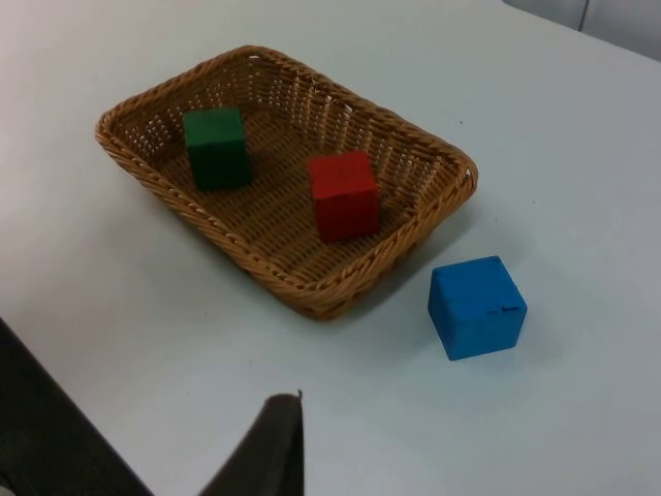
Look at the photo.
After rotating the frame by 180°, which direction from the green cube at pixel column 214, row 131, right or left, would you look to find the red cube at pixel column 345, row 195?
=> left
If the camera were centred on the green cube at pixel column 214, row 131 and should pan to centre the blue cube at pixel column 478, row 309, which pan direction would be an error, left or right?
=> left
If objects were handed over in order from the top of the image to the bottom, which of the blue cube at pixel column 478, row 309 or the green cube at pixel column 214, row 131 would be handed over last?
=> the blue cube
